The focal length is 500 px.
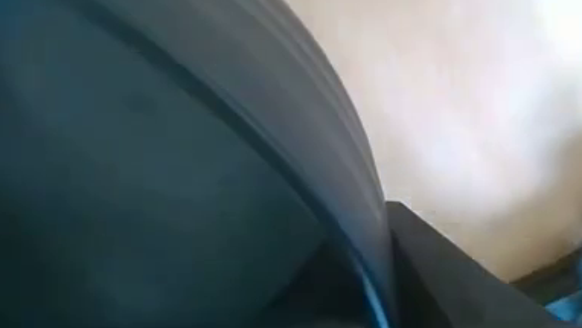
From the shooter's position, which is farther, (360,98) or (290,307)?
(360,98)

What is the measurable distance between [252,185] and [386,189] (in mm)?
168

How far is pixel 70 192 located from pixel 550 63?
0.223 m

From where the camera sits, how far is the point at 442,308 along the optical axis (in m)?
0.061

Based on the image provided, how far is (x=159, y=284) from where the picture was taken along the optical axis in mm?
142

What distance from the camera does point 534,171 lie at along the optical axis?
26.7 cm

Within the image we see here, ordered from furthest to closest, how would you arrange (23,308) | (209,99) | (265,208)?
(23,308) → (265,208) → (209,99)

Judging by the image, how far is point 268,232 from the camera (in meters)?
0.125

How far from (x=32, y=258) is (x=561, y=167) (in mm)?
254

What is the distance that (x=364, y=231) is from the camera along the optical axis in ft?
0.243

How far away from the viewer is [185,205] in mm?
131

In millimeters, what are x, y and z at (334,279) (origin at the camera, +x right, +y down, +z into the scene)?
(6, 16, 69)

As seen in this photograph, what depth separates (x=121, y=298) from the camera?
0.144 metres

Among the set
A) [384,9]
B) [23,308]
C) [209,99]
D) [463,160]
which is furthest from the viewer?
[463,160]

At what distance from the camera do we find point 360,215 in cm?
7.5

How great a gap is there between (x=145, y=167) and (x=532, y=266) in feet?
0.846

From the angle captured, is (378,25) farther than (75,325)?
Yes

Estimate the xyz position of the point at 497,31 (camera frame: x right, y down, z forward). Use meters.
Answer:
(0.101, -0.065, 0.232)

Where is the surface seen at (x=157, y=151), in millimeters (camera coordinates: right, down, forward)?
(-32, -3, 125)

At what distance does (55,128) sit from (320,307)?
0.097m

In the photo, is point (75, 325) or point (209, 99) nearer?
point (209, 99)

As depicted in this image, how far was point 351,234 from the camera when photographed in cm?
7.0
